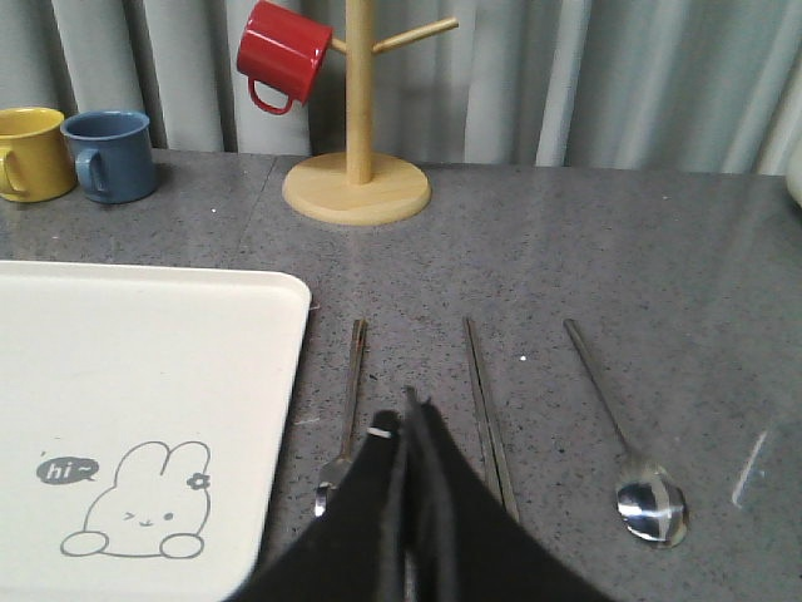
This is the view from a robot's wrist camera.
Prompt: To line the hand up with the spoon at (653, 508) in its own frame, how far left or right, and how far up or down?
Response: It's 13.2 centimetres right and 15.5 centimetres down in the gripper's frame.

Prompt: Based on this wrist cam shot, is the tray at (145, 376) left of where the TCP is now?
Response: yep

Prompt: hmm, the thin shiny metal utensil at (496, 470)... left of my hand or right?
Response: The thin shiny metal utensil at (496, 470)? right.

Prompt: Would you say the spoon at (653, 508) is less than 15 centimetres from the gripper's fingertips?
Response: nope

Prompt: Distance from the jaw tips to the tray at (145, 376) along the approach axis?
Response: About 25.0 centimetres.

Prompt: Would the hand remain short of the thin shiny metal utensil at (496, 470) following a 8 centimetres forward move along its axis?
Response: yep

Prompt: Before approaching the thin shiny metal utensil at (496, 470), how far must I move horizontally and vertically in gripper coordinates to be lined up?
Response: Shift 5.1 centimetres right and 14.7 centimetres down.

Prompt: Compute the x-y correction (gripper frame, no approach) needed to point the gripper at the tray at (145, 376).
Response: In the gripper's own frame, pointing the fingers straight at the tray at (145, 376) calls for a shift of 16.5 centimetres left and 12.1 centimetres down.

